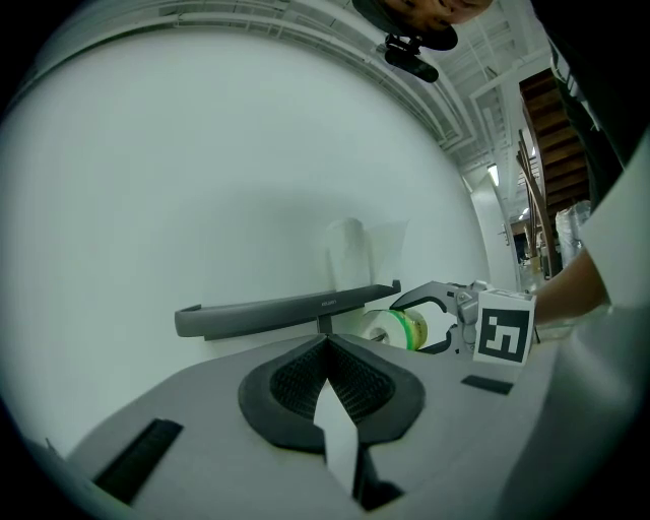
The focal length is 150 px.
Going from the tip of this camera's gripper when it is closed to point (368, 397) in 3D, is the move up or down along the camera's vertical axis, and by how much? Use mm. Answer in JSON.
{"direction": "down", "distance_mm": 19}

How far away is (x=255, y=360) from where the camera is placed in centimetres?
6.8

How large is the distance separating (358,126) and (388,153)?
0.515ft

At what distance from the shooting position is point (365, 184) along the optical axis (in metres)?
0.379

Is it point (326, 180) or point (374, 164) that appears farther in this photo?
point (374, 164)

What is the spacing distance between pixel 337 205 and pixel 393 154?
0.454 meters

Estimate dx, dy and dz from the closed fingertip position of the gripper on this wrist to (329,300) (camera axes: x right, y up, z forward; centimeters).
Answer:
(-0.5, 1.0, 4.8)

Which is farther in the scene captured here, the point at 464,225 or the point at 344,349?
the point at 464,225

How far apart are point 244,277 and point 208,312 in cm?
10.5

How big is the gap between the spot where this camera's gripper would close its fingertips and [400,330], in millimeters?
149

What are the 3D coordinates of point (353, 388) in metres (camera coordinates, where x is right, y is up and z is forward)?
(0.016, -0.075, 0.073)

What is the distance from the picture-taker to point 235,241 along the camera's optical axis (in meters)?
0.203

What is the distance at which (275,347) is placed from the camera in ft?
0.273

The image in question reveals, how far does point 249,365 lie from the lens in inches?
2.48

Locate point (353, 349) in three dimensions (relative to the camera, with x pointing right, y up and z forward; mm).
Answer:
(16, -53, 81)

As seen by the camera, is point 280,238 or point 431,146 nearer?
point 280,238

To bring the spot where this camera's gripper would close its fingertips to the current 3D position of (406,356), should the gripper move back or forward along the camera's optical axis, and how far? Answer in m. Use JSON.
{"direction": "back", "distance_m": 0.041}

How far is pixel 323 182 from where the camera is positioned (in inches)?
12.05

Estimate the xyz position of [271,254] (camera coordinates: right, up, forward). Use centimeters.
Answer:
(-8.4, 0.7, 22.8)

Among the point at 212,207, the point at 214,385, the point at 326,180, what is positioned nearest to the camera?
the point at 214,385

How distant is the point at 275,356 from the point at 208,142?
13.53 inches

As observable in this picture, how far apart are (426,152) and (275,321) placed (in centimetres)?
134.3

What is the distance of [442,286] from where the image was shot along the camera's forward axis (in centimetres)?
19.0

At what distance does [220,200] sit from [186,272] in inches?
4.61

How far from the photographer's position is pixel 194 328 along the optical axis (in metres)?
0.091

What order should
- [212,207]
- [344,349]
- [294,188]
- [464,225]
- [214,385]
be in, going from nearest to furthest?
[214,385]
[344,349]
[212,207]
[294,188]
[464,225]

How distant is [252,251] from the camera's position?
214 mm
